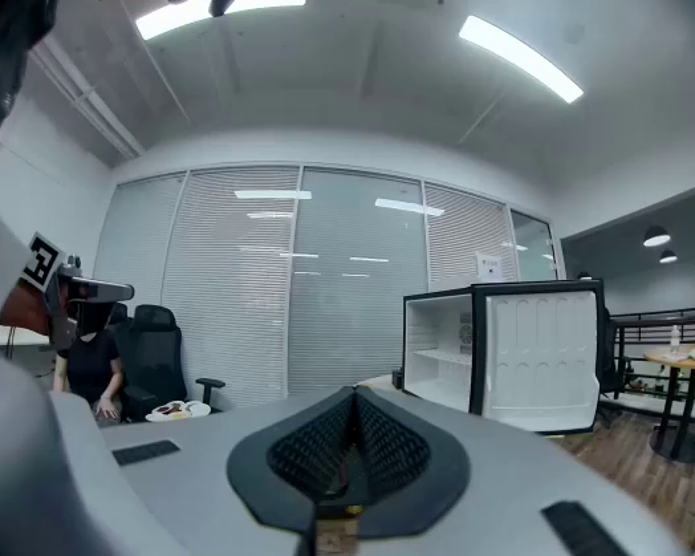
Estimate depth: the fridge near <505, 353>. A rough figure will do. In this image, the depth of the fridge near <505, 353> is roughly 45 cm.
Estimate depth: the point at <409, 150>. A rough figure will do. In this image, the depth of the point at <409, 150> is roughly 179 cm.
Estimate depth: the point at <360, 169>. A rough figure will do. In this image, the depth of the point at <360, 169> is roughly 165 cm.
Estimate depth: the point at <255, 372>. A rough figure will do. In this image, the depth of the point at <255, 372> is roughly 130 cm.
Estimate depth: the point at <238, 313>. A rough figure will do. In this image, the depth of the point at <238, 313> is roughly 136 cm.
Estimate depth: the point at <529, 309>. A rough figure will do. In this image, the depth of the point at <529, 309> is roughly 43 cm.
